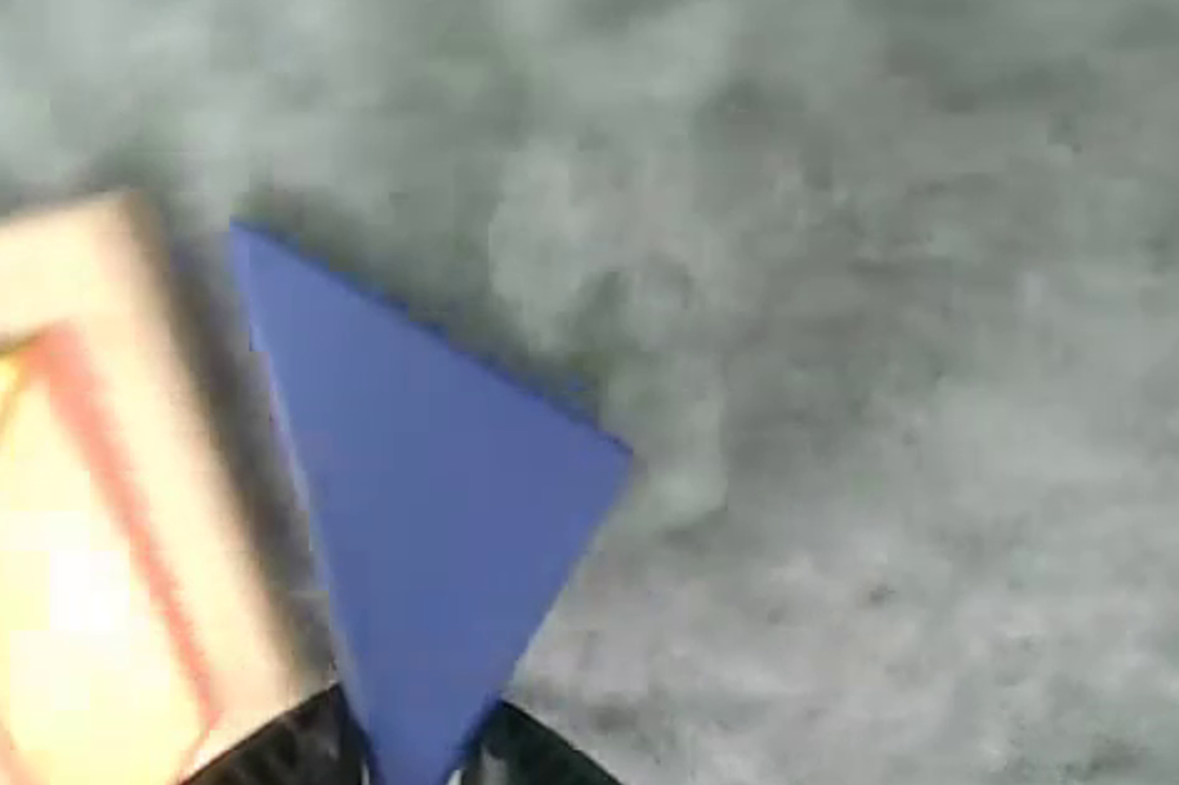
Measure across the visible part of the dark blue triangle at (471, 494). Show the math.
Physical size ~ 3.3 cm
Endpoints: (312, 537), (627, 453)
Size in the image = sqrt((627 - 312)**2 + (537 - 453)**2) = 326 px
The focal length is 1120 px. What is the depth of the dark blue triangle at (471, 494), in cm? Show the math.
Depth = focal length * physical size / size in the image = 1120 * 3.3 / 326 = 11.3 cm
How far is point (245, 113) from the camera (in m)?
0.111
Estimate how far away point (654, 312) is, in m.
0.119
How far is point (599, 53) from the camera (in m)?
0.108
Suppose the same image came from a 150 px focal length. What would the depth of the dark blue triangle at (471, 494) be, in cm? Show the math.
Depth = focal length * physical size / size in the image = 150 * 3.3 / 326 = 1.5 cm
